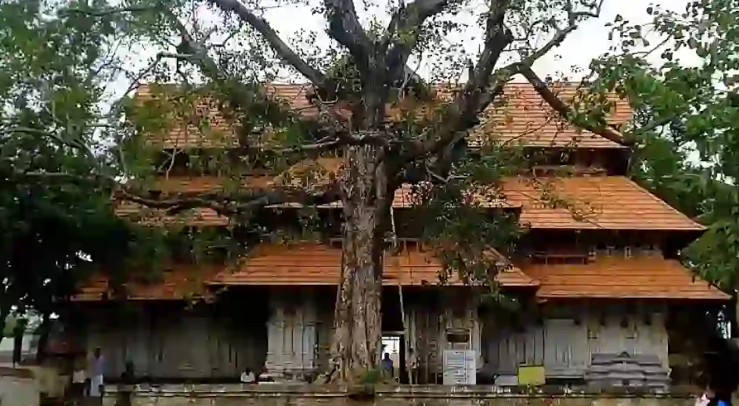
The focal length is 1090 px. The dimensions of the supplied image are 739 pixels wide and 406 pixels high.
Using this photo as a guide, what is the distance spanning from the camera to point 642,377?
13244 mm

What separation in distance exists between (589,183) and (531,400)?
464 inches

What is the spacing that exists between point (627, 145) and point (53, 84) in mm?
6063

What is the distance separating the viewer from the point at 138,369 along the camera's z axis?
21.6 meters

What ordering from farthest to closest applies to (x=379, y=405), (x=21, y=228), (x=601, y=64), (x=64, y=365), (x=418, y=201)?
(x=64, y=365), (x=21, y=228), (x=418, y=201), (x=379, y=405), (x=601, y=64)

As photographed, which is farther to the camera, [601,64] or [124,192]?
[124,192]

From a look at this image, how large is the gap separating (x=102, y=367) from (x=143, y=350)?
32.9 inches

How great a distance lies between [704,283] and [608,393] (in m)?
10.1

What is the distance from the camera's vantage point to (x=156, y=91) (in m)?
11.8

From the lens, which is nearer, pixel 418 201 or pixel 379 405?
pixel 379 405

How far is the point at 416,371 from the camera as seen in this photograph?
65.4 ft

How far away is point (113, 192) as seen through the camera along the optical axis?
473 inches

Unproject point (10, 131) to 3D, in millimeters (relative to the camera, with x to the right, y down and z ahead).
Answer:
(-3902, -783, 11980)

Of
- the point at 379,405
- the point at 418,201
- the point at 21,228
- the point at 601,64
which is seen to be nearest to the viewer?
the point at 601,64

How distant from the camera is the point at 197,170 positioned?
13.0 meters

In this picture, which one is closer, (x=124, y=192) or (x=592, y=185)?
(x=124, y=192)

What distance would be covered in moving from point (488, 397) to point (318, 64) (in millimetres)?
4333

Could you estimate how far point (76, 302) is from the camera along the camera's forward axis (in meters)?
21.3

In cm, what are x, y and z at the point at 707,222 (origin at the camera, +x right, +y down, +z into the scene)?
(262, 15, 841)

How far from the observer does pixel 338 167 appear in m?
13.9

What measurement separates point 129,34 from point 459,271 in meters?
5.26

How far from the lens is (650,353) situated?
2045cm

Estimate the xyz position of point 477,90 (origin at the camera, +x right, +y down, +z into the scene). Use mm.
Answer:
(1116, -1169, 11305)
